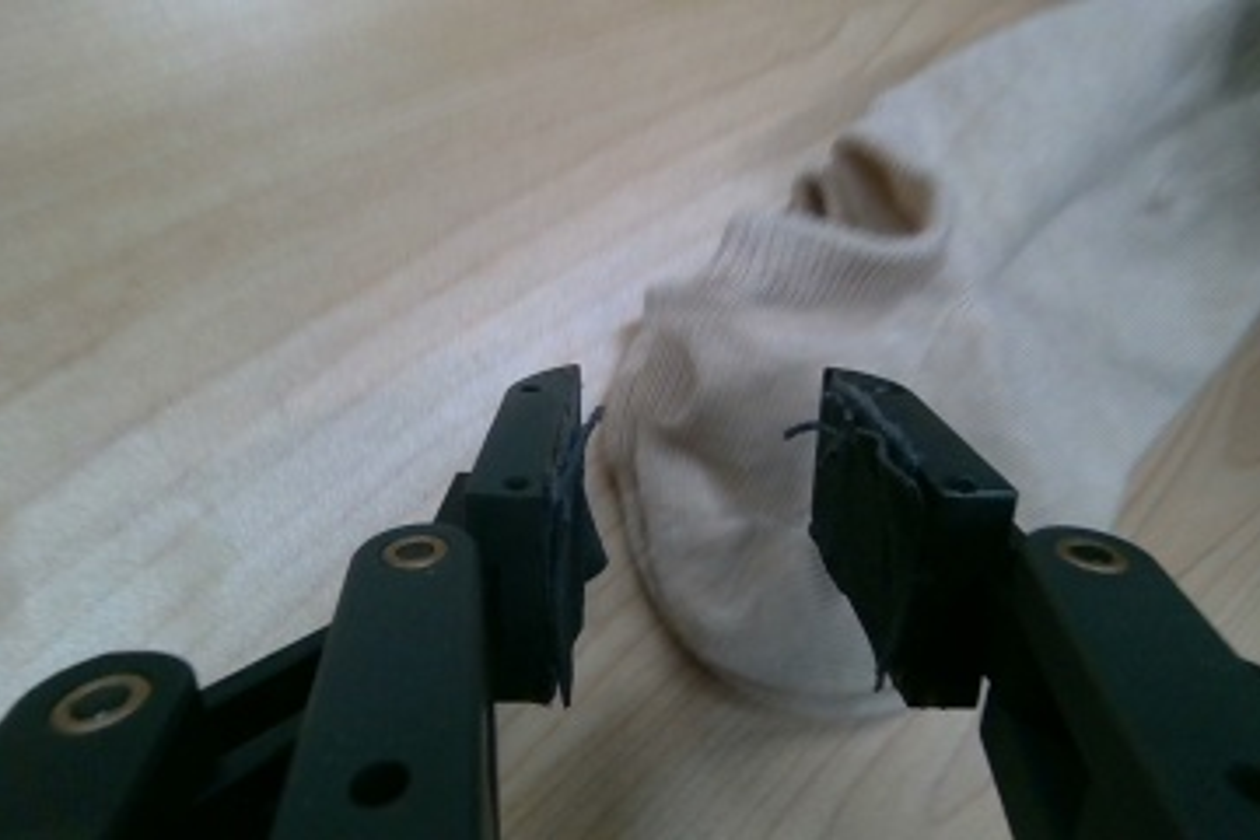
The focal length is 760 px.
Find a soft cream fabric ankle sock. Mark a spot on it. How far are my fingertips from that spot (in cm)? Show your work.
Where the fingertips would meet: at (691, 470), depth ~ 11.4 cm
Soft cream fabric ankle sock: at (1030, 253), depth ~ 16.4 cm
Ahead = object depth - fingertip depth = 16.4 - 11.4 = 5.0 cm
Right of the fingertips ~ 7.8 cm
Down from the fingertips ~ -4.4 cm
Total distance = sqrt(ahead**2 + right**2 + down**2) = sqrt(5.0**2 + 7.8**2 + (-4.4)**2) = 10.3 cm
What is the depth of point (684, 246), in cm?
14.3
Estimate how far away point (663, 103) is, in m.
0.153
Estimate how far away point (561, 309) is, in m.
0.131
